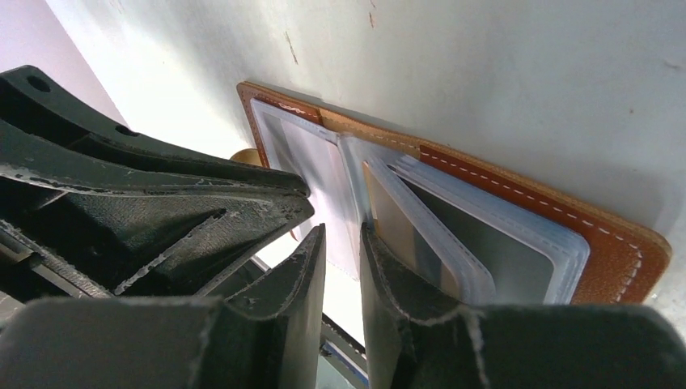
(1) Which half of the frame is the better place to drop a tool that must not touch the wallet at <503, 241>, left or right?
1) left
2) right
Solution: 1
(2) Is it false that the card holder at <627, 261> sits right of the photo's centre?
1) yes
2) no
Solution: 2
